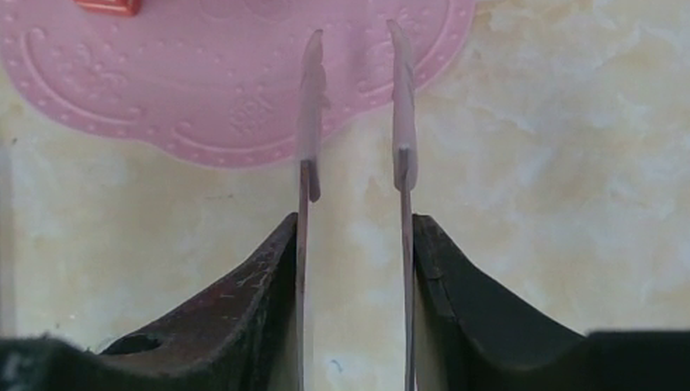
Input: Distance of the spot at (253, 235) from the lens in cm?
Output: 29.1
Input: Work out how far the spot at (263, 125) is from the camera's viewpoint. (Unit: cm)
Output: 28.6
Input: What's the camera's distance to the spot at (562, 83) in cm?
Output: 29.2
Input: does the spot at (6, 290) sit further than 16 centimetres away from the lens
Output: yes
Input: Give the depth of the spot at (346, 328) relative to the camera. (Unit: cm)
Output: 28.5
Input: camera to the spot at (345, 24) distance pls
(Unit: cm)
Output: 29.5
